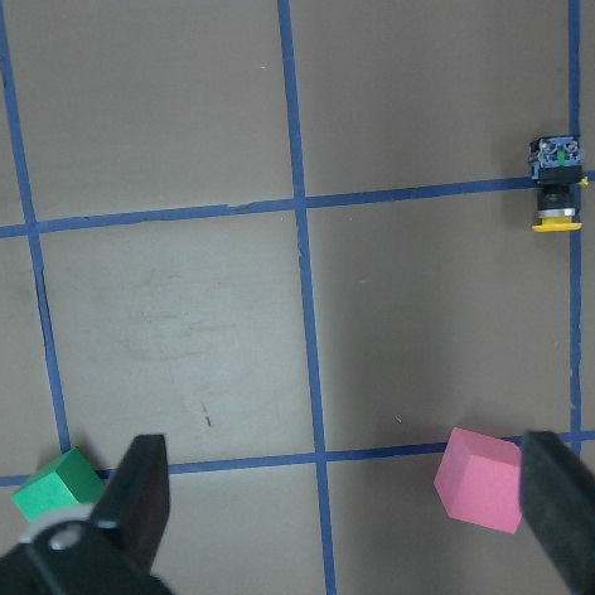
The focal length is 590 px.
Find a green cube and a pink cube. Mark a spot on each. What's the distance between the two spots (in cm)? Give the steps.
Green cube: pixel (68, 482), depth ≈ 51.8 cm
Pink cube: pixel (480, 467), depth ≈ 48.8 cm
Difference across the image ≈ 35.4 cm
Depth difference = 51.8 − 48.8 = 3.0 cm
Distance = √(difference across the image² + depth difference²) = √(35.4² + 3.0²) = 35.5 cm
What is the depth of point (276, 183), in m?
0.511
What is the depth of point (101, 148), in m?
0.506
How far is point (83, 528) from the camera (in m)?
0.103
